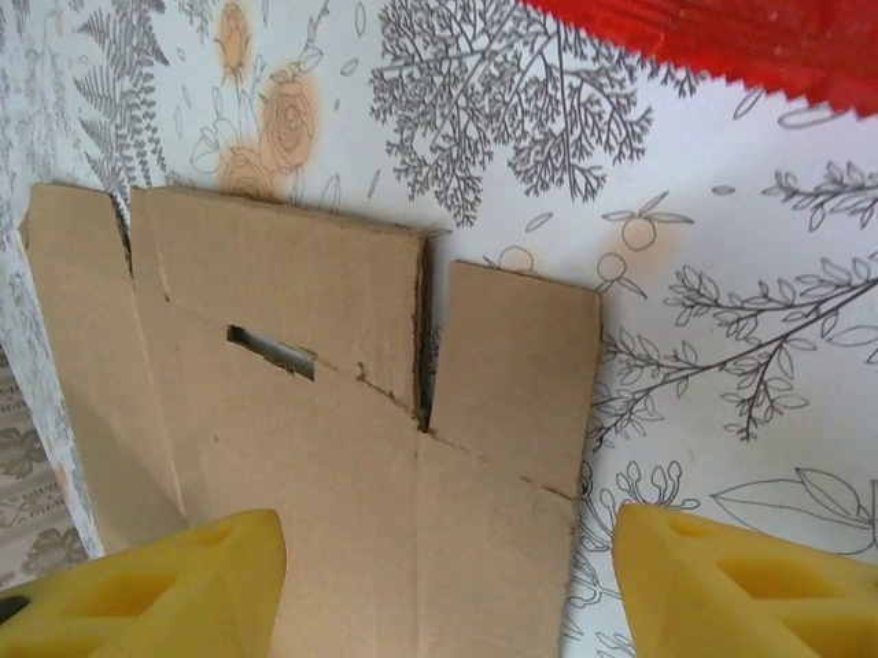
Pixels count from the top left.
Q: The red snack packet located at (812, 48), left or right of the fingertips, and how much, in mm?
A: right 49 millimetres
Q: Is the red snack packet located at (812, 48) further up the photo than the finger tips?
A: yes
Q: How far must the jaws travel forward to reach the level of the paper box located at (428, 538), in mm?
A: 54 millimetres
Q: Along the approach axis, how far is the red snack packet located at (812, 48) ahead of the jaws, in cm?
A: 1.1 centimetres
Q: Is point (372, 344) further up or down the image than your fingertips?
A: up
